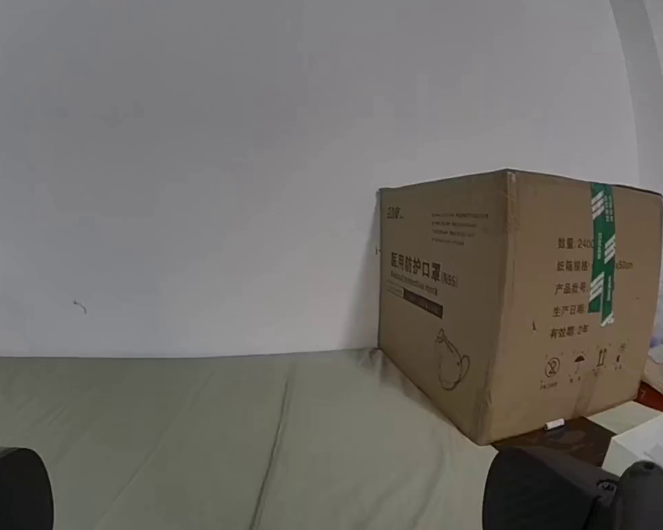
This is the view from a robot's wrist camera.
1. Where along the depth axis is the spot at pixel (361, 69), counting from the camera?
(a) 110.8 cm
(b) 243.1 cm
(a)
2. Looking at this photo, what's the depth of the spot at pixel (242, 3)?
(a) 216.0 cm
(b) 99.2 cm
(b)
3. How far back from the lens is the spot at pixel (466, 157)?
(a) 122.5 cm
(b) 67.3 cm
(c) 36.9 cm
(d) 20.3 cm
(a)
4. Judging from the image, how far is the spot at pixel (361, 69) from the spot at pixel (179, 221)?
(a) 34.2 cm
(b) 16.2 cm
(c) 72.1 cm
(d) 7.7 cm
(c)
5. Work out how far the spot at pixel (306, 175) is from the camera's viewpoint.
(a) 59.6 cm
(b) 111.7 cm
(b)
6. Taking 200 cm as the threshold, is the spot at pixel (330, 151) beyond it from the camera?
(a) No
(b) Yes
(a)
